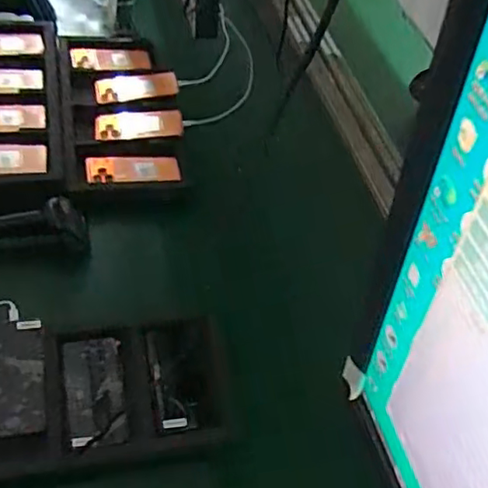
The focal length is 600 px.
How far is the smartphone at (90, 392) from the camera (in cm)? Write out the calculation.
Edge pixels: (88, 338), (97, 445)
Physical size across the view ~ 14.9 cm
Size in pixels = sqrt((97 - 88)**2 + (445 - 338)**2) = 107 px
Distance = focal length * physical size / size in pixels = 600 * 14.9 / 107 = 83.6 cm
